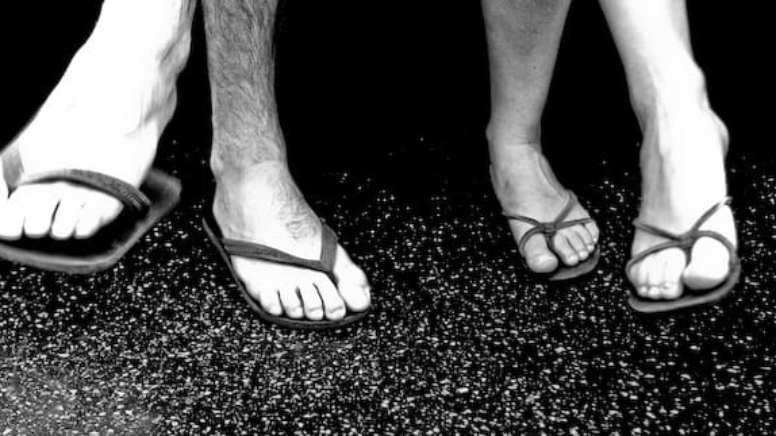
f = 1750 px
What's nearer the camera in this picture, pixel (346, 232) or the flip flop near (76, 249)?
Of the two, pixel (346, 232) and the flip flop near (76, 249), the one nearest the camera is the flip flop near (76, 249).
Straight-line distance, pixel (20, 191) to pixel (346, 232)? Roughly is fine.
The real-world distance between pixel (20, 191) and pixel (346, 232) is approximately 0.4 m.
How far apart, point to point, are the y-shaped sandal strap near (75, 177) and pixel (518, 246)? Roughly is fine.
The 3D distance between the y-shaped sandal strap near (75, 177) and pixel (518, 246) comes to 0.4 m.
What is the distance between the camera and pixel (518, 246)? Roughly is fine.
The camera depth at pixel (518, 246) is 1.6 m.
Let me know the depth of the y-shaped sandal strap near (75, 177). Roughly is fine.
From the viewpoint of this photo, the y-shaped sandal strap near (75, 177) is 1.4 m away.
